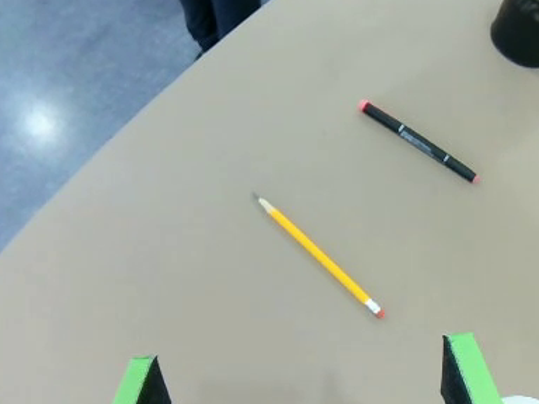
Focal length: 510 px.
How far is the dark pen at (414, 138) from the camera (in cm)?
49.9
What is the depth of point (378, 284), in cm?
43.9
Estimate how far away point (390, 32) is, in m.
0.536
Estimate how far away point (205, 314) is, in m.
0.434
